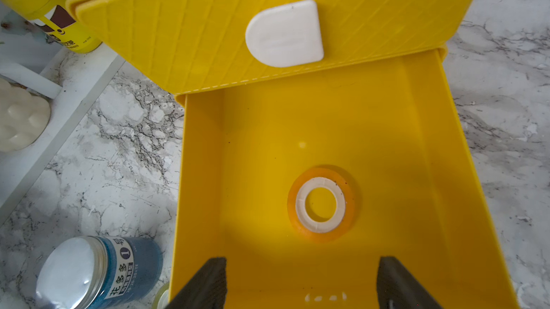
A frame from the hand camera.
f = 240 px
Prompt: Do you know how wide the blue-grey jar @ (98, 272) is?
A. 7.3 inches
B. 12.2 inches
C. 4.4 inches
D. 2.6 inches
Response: D

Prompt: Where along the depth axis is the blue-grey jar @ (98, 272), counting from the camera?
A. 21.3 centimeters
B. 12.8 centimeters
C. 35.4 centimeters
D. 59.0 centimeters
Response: A

